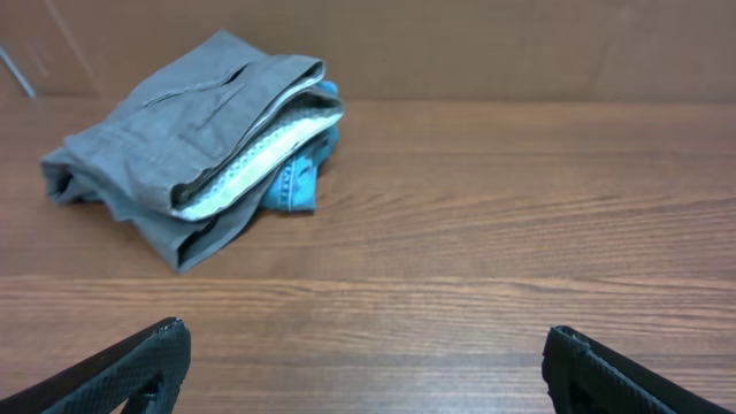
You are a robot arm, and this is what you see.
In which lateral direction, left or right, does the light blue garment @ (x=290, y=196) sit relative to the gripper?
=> left
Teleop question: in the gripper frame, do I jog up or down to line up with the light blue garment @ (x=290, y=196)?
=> Down
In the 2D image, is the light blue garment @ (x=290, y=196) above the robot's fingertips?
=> Yes
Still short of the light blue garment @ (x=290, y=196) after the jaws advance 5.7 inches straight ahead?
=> Yes
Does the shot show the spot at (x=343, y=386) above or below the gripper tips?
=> Below
